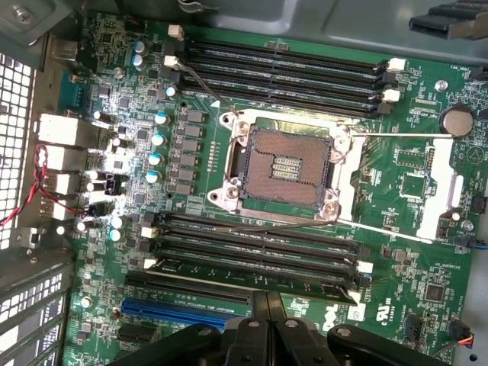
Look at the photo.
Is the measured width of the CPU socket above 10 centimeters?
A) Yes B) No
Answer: B)
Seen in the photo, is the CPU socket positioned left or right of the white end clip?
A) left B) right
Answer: A)
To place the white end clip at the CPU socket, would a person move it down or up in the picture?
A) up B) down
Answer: A)
